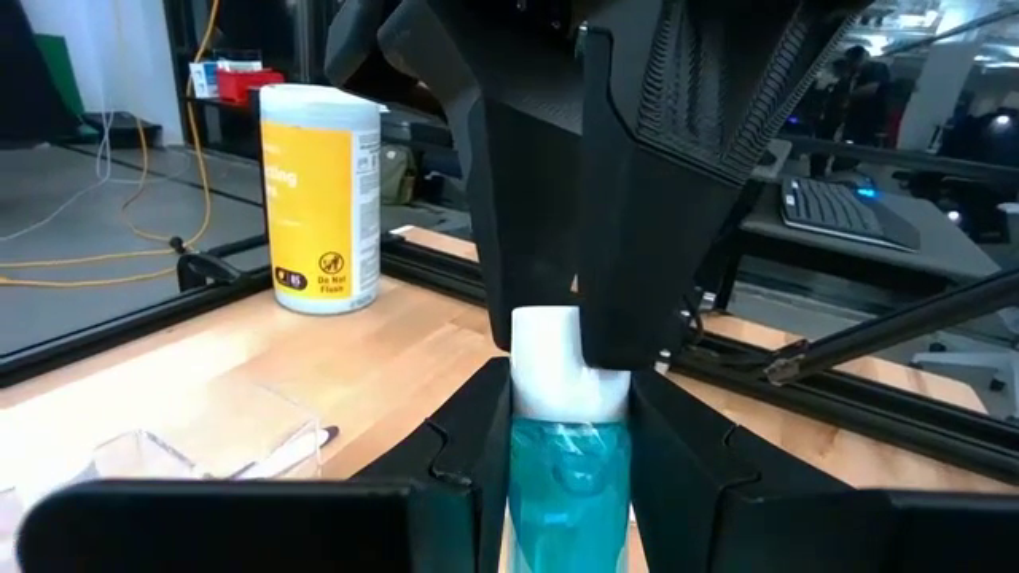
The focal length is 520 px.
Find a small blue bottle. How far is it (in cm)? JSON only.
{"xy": [570, 435], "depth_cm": 9.1}
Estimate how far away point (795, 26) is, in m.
0.073
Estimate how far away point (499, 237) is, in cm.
11.5
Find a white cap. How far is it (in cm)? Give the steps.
Location: (567, 392)
Edges: (570, 307), (570, 422)
Span in pixels = 422 - 307 = 115 px
Physical span ≈ 2.1 cm
Depth = focal length × physical span / span in pixels = 520 × 2.1 / 115 = 9.5 cm
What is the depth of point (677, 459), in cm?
7.0
